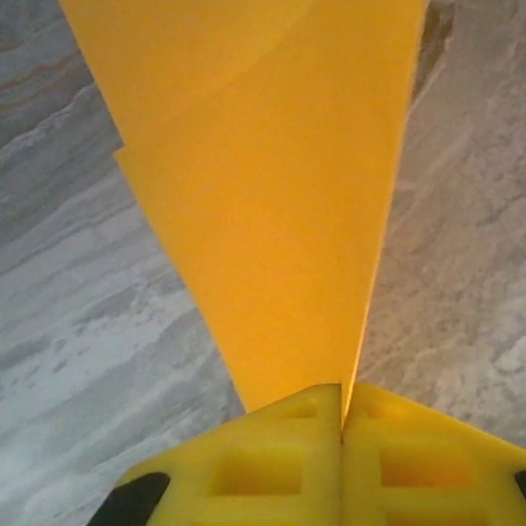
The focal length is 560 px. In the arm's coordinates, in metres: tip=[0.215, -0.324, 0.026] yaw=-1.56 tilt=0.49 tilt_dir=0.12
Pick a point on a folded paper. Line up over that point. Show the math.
Folded paper: pixel (270, 123)
Spot straight below the gripper: (342, 397)
Gap right in the image ≈ -0.012 m
Gap up in the image ≈ 0.051 m
Image right, in the arm's axes = (cos(yaw), sin(yaw)) = (cos(-1.56), sin(-1.56)) = (0.011, -1.000)
Image up, in the arm's axes = (-sin(yaw), cos(yaw)) = (1.000, 0.011)
Move = gap right × image right + gap up × image up = -0.012 × (0.011, -1.000) + 0.051 × (1.000, 0.011) = (0.051, 0.013) m
Target = tip + move = (0.215, -0.324) + (0.051, 0.013) = (0.266, -0.311) m
Distance to move = √(0.051² + 0.013²) = 0.053 m
Lined up before moving (within 0.02 m)? 0.053 ≥ 0.02, so no
